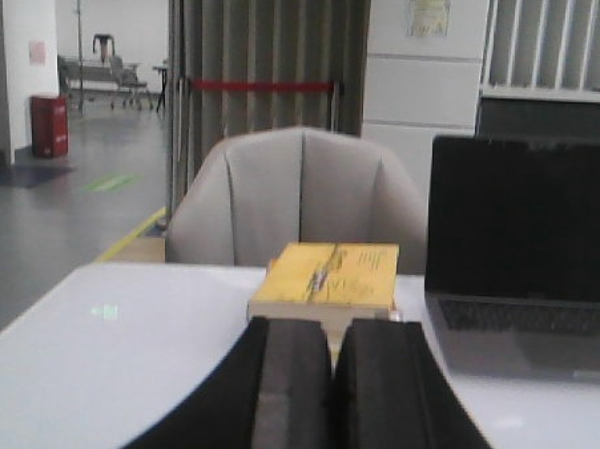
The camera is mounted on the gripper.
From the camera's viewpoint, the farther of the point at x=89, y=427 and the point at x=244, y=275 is the point at x=244, y=275.
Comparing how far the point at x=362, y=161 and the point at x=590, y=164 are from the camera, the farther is the point at x=362, y=161.
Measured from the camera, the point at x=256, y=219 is 46.9 inches away.
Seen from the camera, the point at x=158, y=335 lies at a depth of 28.4 inches.
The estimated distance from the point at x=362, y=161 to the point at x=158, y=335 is 23.7 inches.
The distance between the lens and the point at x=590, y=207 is 32.5 inches.
